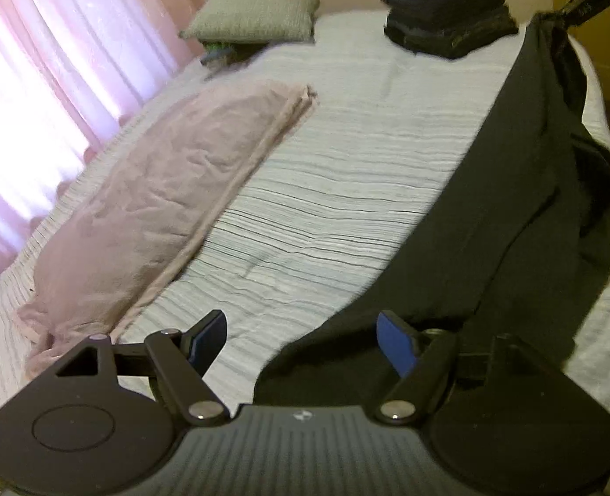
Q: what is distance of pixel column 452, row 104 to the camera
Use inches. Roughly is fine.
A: 21
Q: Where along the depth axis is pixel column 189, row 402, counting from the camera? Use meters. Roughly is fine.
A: 0.07
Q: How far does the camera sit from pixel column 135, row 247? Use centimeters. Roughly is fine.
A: 47
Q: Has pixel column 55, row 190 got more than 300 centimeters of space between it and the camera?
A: No.
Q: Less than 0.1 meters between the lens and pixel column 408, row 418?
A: Yes.
